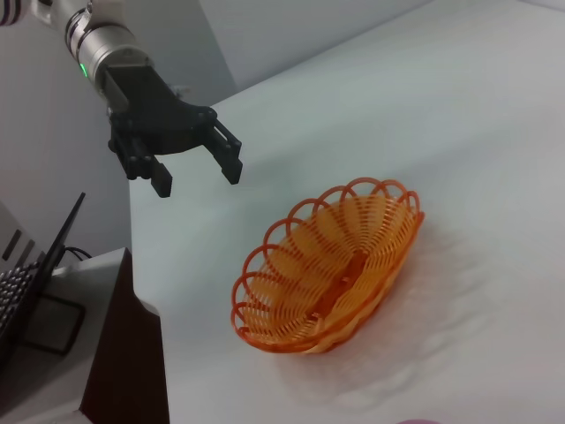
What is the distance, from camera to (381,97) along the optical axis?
649 mm

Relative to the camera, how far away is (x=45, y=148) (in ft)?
3.640

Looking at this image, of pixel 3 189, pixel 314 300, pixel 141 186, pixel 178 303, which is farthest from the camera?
pixel 3 189

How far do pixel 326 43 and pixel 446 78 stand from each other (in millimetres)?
277

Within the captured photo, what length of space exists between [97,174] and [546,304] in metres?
1.015

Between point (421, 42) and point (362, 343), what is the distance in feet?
1.659

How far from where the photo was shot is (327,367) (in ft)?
1.192

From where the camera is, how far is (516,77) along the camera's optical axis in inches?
22.45

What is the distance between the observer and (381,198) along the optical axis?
17.12 inches

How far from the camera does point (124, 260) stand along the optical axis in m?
0.980

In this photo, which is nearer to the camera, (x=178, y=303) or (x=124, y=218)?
(x=178, y=303)

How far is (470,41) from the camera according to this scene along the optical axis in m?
0.678

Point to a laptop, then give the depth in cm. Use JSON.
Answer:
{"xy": [31, 283], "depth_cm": 85.1}

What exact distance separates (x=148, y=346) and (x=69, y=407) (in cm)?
23.3

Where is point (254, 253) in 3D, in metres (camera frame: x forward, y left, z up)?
(0.428, 0.027, -0.032)

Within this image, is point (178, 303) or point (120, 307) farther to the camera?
point (120, 307)

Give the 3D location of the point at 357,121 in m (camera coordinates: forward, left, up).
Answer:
(0.625, -0.080, 0.107)

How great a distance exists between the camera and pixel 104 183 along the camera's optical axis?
117.6 cm
